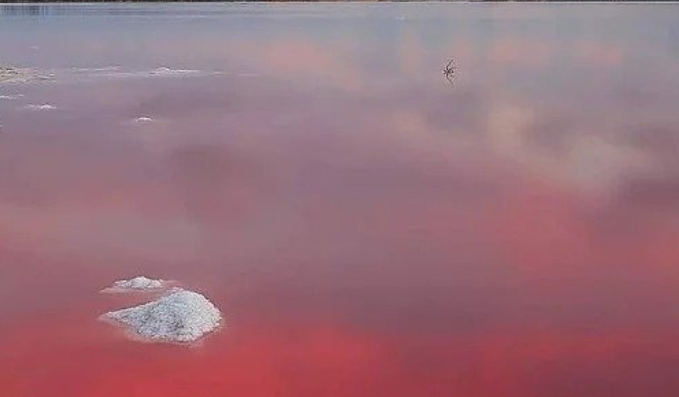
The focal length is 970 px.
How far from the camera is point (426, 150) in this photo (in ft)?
52.9

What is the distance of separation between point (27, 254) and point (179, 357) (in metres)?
3.22

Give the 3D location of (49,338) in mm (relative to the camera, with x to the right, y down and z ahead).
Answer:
(-2223, 1076, 7453)

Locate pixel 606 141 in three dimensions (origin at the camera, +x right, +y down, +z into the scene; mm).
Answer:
(4728, -1012, 17009)

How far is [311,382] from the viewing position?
673 cm

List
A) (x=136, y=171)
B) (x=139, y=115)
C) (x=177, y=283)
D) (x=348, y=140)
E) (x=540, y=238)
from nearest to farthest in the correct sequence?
(x=177, y=283)
(x=540, y=238)
(x=136, y=171)
(x=348, y=140)
(x=139, y=115)

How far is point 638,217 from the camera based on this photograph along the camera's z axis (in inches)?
444

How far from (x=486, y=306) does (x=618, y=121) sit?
12.5m

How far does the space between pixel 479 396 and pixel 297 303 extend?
2.24 m

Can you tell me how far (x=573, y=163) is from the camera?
14.8m

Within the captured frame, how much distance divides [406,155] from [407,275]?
6712mm

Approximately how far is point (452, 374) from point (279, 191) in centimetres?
620

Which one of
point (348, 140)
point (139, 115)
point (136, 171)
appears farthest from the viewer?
point (139, 115)

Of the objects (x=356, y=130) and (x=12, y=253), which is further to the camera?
(x=356, y=130)

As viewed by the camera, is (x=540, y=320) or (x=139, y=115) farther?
(x=139, y=115)

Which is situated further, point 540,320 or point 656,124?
point 656,124

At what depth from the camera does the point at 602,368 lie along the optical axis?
6955mm

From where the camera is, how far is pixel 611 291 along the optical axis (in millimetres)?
8627

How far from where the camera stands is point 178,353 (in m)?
7.17

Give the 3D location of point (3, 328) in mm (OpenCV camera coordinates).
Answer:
(-2643, 1022, 7657)

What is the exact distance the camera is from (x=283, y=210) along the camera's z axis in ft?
38.1

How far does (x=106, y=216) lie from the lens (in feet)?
36.8

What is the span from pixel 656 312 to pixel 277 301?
3.21 metres
